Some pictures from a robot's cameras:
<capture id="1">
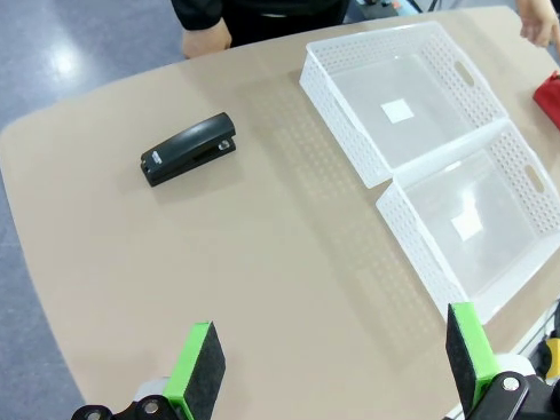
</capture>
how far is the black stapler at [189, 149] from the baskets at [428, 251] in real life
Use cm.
About 31 centimetres apart.
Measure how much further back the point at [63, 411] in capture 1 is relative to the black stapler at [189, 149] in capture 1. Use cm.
60 centimetres behind.
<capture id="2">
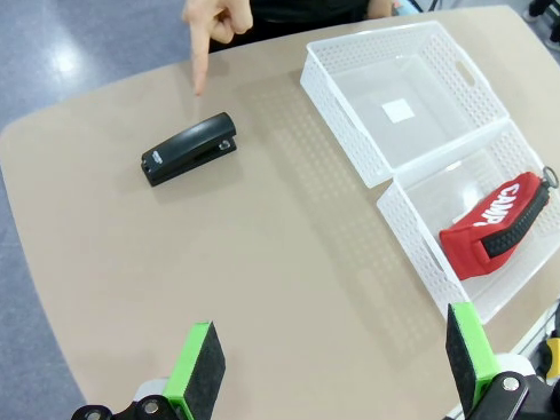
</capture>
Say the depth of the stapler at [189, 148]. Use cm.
About 46 centimetres from the camera.
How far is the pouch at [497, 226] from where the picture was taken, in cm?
48 centimetres.
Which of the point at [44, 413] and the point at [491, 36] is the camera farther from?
My answer is the point at [44, 413].
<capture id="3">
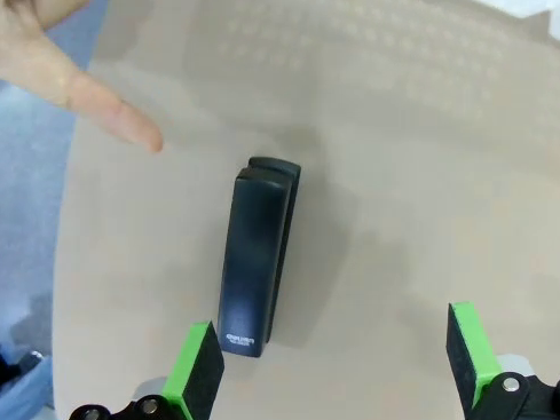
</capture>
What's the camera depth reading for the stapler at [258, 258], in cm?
About 22 centimetres.
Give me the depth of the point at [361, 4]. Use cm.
24 centimetres, roughly.
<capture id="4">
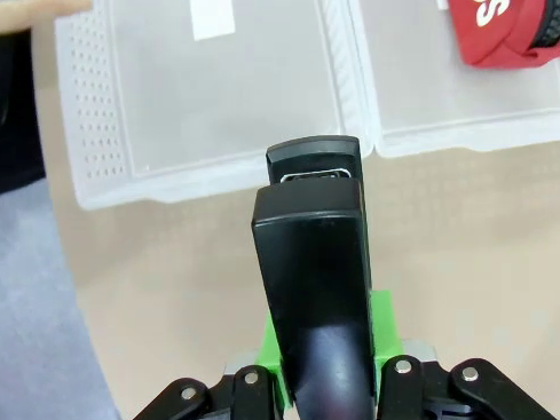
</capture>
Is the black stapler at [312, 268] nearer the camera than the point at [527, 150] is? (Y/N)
Y.
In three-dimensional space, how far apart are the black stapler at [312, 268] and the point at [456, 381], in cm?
Roughly 5 centimetres.
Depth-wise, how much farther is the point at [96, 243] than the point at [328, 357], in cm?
Just about 25 centimetres.
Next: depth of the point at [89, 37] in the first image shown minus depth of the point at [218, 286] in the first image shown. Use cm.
by 115 centimetres
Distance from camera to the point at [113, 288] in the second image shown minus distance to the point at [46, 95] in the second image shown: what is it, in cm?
-102 centimetres, approximately.
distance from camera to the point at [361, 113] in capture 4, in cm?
About 26 centimetres.
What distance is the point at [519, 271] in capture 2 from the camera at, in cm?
Somewhere near 53 centimetres.
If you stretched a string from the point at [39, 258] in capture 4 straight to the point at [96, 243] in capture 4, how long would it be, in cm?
Estimated: 126 centimetres.
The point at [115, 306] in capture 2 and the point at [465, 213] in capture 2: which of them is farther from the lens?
The point at [465, 213] in capture 2 is further away.
